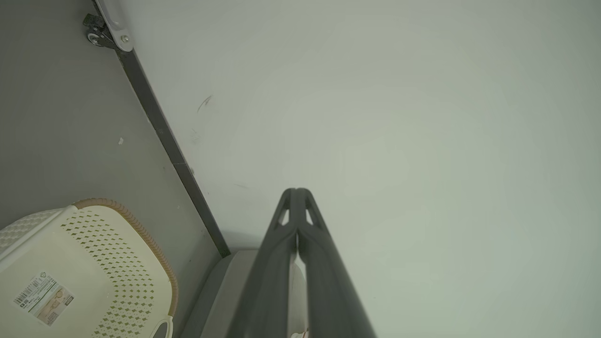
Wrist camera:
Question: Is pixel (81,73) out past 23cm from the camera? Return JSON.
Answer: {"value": true}

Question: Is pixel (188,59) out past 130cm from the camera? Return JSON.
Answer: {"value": false}

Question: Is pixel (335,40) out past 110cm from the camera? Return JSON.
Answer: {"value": false}

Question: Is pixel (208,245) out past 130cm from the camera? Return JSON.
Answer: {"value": false}

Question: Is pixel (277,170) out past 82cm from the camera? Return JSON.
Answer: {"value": false}

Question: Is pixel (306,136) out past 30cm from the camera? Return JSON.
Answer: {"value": true}

